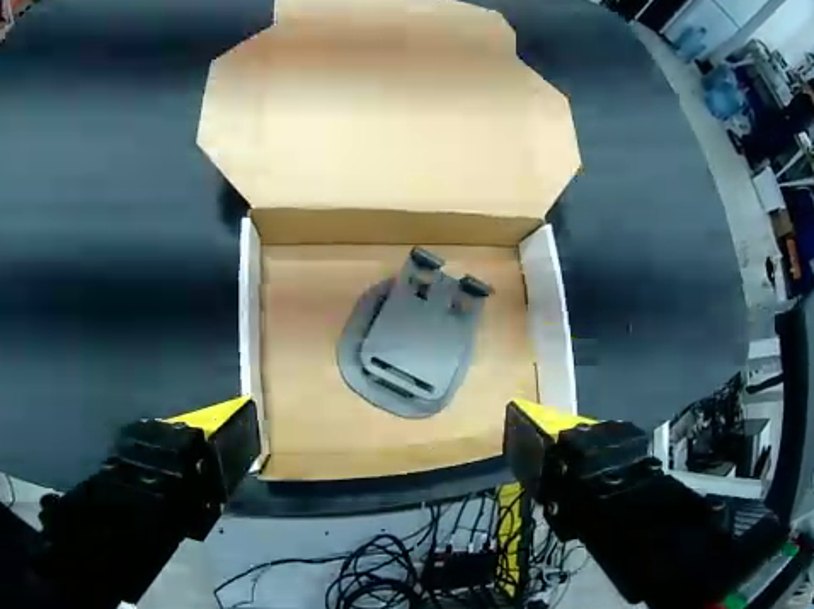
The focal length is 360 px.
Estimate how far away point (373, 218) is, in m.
0.209
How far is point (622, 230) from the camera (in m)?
0.289
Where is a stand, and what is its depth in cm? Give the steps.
Location: (414, 344)
Endpoints: (374, 406), (447, 275)
Size in pixels = sqrt((447 - 374)**2 + (406 - 275)**2) = 150 px
Real size ~ 9.2 cm
Distance = focal length * real size / size in pixels = 360 * 9.2 / 150 = 22.1 cm
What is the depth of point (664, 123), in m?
0.374
